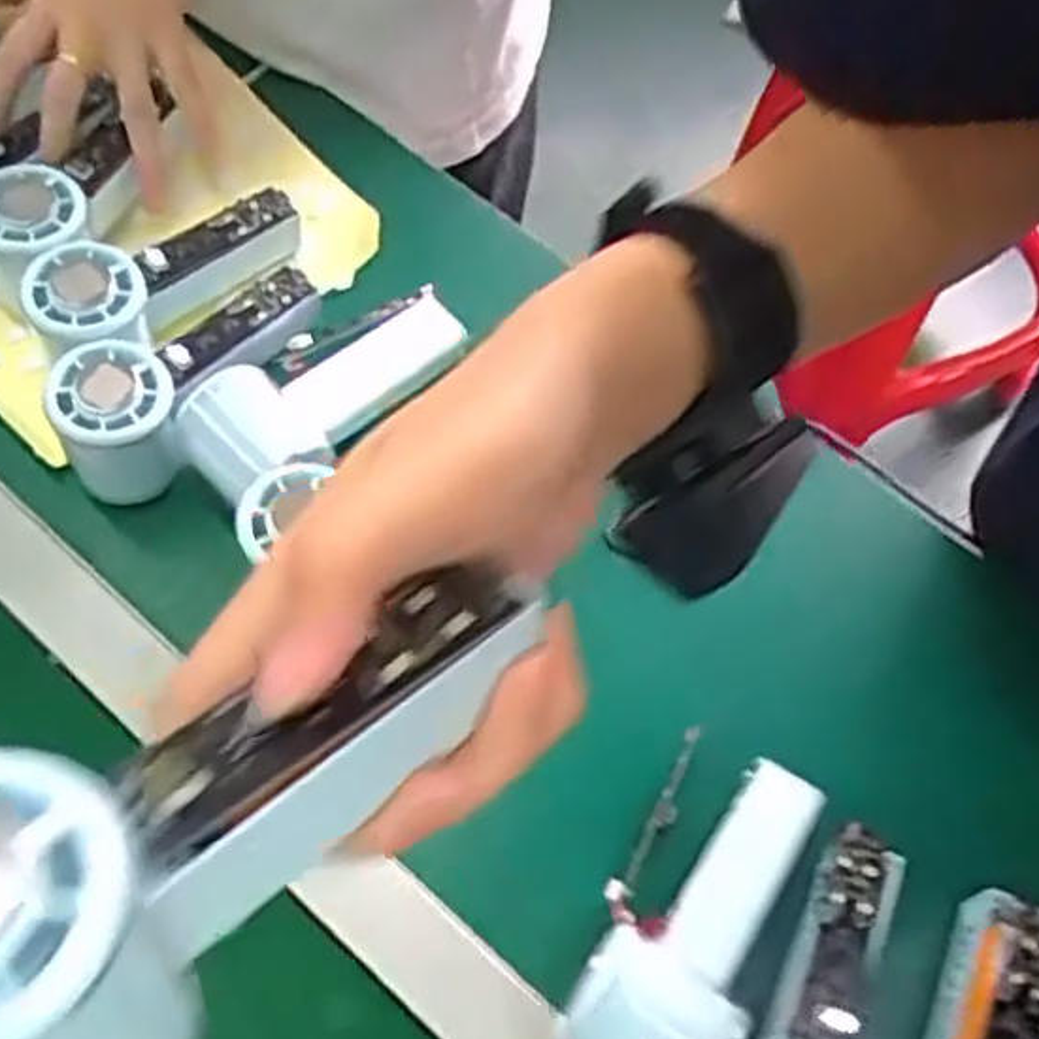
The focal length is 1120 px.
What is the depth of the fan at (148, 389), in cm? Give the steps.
Opposite edges: (46, 414), (319, 306)
True size ~ 14.1 cm
Size in the image = sqrt((319 - 46)**2 + (414 - 306)**2) = 294 px
Distance = focal length * true size / size in the image = 1120 * 14.1 / 294 = 53.7 cm
